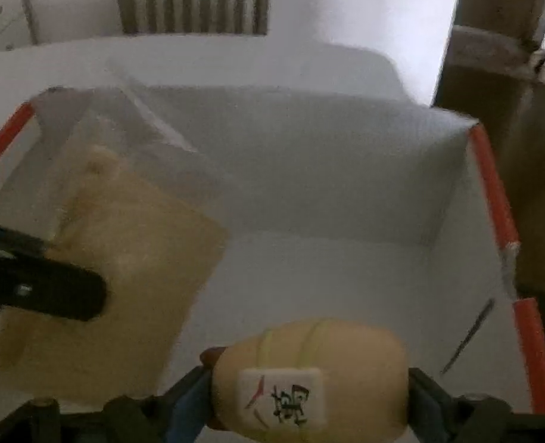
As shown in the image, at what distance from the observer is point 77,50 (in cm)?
55.5

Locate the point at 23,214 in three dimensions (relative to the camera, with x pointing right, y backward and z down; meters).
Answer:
(-0.160, -0.253, -0.008)

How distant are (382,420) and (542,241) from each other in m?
1.523

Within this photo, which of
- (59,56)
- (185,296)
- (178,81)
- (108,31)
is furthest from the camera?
(108,31)

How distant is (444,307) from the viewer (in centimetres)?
24.4

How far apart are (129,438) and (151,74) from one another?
475 millimetres

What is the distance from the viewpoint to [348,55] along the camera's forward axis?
1.701 ft

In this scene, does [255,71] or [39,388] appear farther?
[255,71]

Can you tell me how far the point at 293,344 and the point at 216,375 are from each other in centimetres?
2.6

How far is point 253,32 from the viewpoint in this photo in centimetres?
112.3

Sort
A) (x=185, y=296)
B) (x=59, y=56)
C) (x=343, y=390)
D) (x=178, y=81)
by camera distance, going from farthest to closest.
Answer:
(x=59, y=56), (x=178, y=81), (x=185, y=296), (x=343, y=390)

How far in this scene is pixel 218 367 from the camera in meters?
0.131

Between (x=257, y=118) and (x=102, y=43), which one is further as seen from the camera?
(x=102, y=43)

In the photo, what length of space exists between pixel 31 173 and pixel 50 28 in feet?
4.141

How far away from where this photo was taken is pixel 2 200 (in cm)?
22.8

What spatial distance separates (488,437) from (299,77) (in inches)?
17.80

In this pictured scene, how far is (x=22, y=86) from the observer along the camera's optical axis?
49.4cm

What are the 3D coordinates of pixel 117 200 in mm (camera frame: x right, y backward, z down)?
(-56, -155, -9)

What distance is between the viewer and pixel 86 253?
14.8 cm

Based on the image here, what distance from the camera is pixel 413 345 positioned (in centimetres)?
24.9

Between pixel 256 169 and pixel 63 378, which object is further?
pixel 256 169

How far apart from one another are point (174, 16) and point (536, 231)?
137.8 centimetres

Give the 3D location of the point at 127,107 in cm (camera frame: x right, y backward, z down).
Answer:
(-8.8, -25.3, -7.0)
